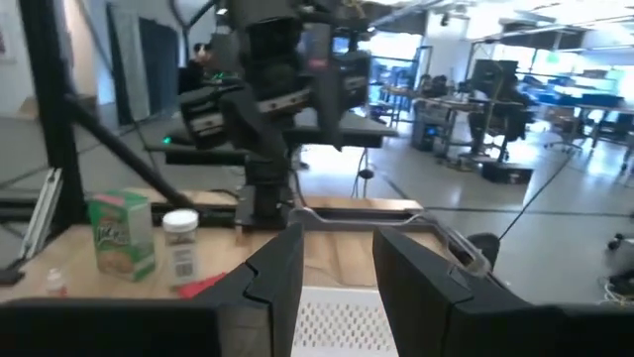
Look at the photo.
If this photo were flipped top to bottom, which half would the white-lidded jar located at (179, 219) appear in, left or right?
left
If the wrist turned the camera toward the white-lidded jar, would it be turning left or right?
left
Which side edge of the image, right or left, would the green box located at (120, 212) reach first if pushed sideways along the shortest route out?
left
